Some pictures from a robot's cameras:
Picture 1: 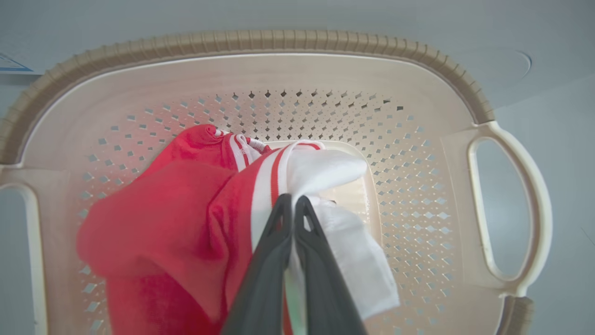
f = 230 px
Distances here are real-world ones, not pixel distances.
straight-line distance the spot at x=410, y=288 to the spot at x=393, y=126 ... 4.8 in
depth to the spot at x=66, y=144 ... 5.2 in
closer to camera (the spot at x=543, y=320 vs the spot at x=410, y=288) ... the spot at x=410, y=288
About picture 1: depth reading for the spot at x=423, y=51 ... 5.1 in
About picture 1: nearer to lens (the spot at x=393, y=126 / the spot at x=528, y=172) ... the spot at x=528, y=172
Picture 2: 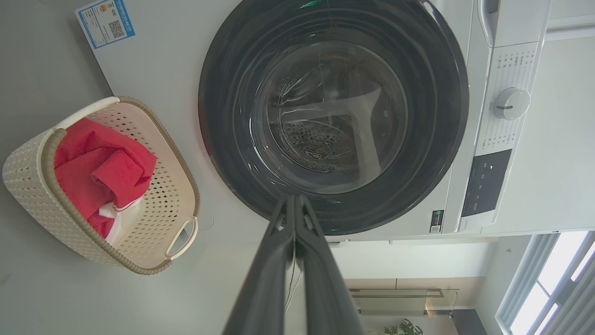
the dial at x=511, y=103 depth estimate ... 13.9 in
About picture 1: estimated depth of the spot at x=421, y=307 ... 6.0 in
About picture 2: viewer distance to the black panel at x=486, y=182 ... 16.9 in
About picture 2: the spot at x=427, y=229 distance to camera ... 19.4 in
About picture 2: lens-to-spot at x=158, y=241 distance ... 17.7 in
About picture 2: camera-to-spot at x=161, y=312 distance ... 21.4 in
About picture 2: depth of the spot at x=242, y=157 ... 17.3 in
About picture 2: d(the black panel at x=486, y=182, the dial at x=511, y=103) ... 5.9 in
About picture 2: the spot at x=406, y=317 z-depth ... 149.8 in
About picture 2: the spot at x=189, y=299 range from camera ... 25.5 in
